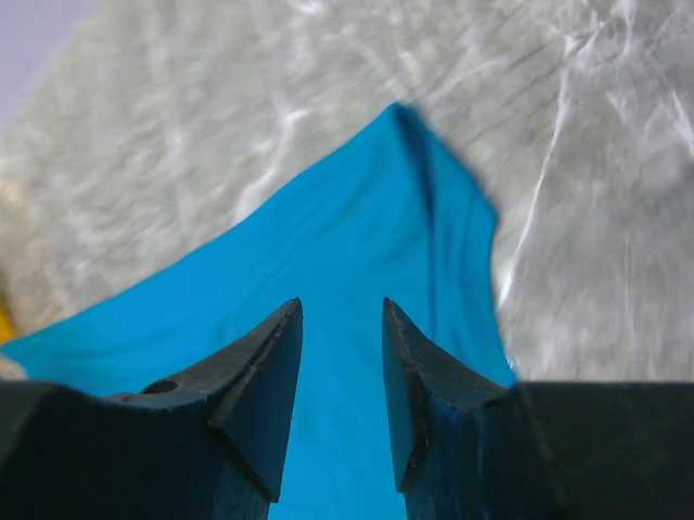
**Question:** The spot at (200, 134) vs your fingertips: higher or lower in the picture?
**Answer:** The spot at (200, 134) is higher in the picture.

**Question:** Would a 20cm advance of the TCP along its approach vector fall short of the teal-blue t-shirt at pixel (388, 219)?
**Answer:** no

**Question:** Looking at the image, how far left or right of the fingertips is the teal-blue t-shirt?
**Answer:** 2.4cm right, roughly.

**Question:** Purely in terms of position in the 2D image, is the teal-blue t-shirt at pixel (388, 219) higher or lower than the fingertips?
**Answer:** The teal-blue t-shirt at pixel (388, 219) is higher in the 2D image.

